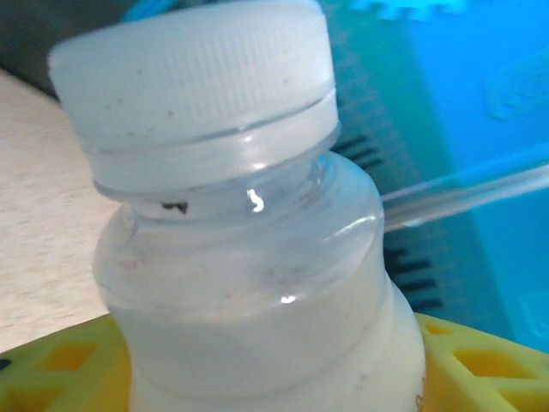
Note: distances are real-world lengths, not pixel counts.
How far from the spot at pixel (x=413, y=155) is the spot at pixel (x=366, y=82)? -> 0.224 m
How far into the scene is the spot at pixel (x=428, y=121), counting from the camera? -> 0.534 m
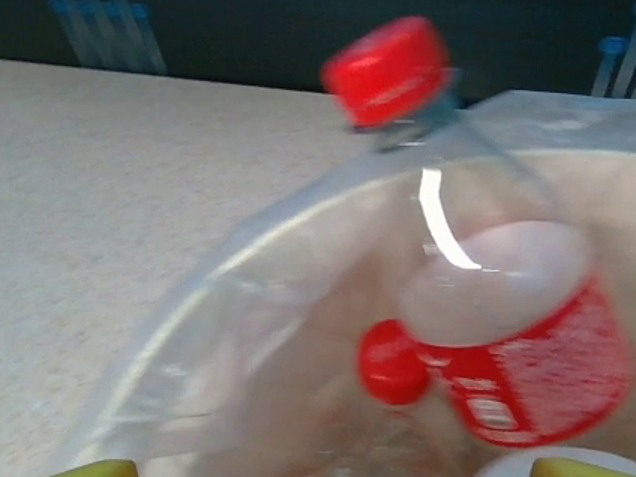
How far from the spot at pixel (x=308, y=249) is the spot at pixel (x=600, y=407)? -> 0.102 m
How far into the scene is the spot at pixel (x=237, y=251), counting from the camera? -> 0.187 m
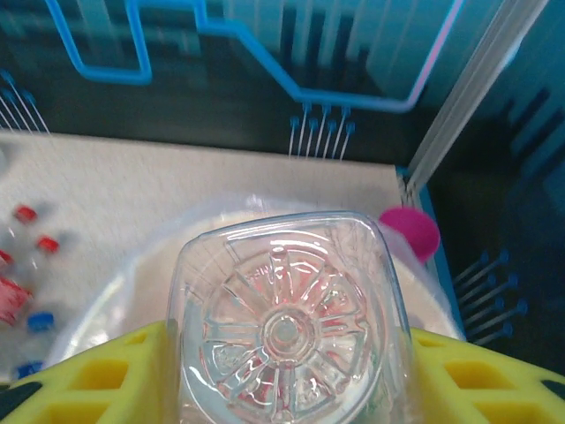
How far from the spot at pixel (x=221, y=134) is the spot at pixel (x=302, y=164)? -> 0.177 m
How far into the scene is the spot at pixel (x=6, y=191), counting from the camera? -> 0.617 m
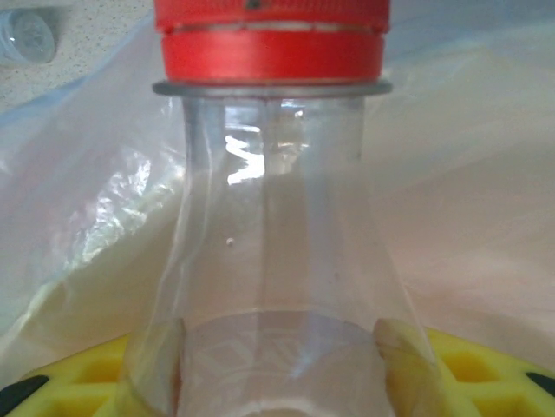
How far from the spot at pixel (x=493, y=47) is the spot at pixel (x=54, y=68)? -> 0.584 m
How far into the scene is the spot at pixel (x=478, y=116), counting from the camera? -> 0.356 m
